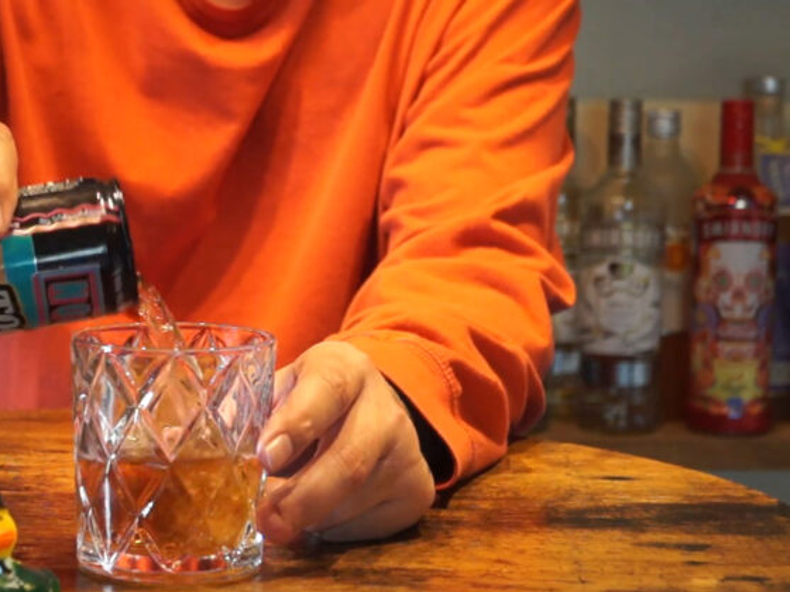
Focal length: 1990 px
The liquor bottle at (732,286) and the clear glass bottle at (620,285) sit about 9 centimeters from each other.
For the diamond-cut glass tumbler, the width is 7 centimeters.
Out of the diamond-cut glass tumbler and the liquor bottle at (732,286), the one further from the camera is the liquor bottle.
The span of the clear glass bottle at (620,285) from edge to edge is 6 centimeters.
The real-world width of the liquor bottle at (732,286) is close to 6 centimeters.
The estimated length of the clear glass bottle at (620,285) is 26 centimeters.
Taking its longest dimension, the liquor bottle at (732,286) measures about 26 centimeters.
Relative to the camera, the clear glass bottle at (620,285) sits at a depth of 153 centimeters.
